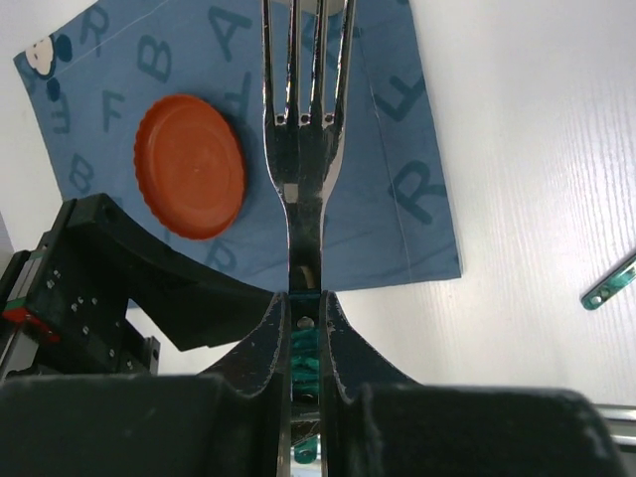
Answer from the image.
[request] Is it the case that the surface at (17, 210) is closer to the camera than the surface at (404, 209)? Answer yes or no.
[reply] No.
[request] which one is more distant the silver metal fork @ (303, 149) or the surface at (533, 47)
[reply] Farther: the surface at (533, 47)
[request] Is the surface at (61, 310) further away from the camera than the surface at (222, 112)? Answer yes or no.
[reply] No.
